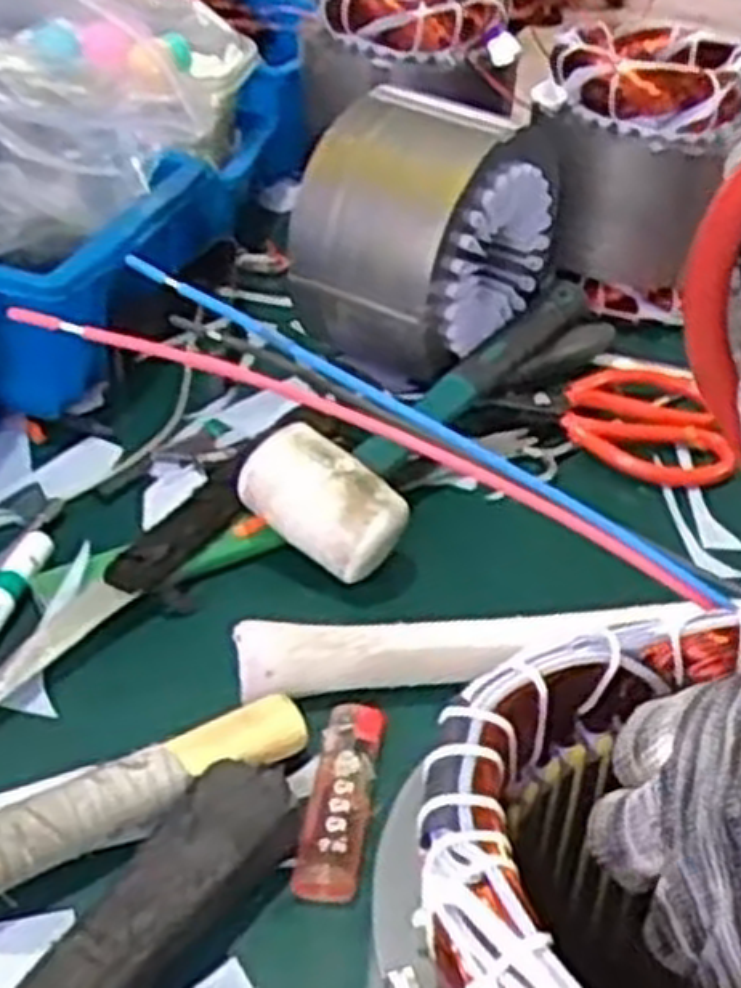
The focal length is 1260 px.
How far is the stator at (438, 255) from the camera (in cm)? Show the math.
Edge pixels: (399, 87), (399, 387)
Real size ~ 17.4 cm
Apparent size = 387 - 87 = 300 px
Depth = focal length * real size / apparent size = 1260 * 17.4 / 300 = 73.1 cm
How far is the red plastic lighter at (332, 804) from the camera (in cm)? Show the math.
Edge pixels: (362, 703), (319, 904)
Real size ~ 7.8 cm
Apparent size = sqrt((362 - 319)**2 + (904 - 703)**2) = 206 px
Depth = focal length * real size / apparent size = 1260 * 7.8 / 206 = 47.7 cm
